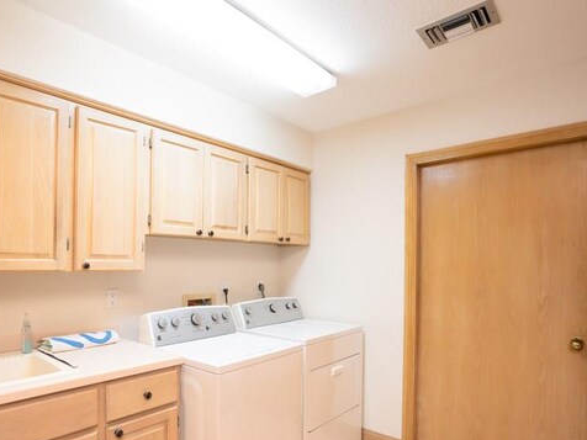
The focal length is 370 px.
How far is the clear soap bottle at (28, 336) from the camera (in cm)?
180.3
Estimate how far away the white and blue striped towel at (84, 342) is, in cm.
191.0
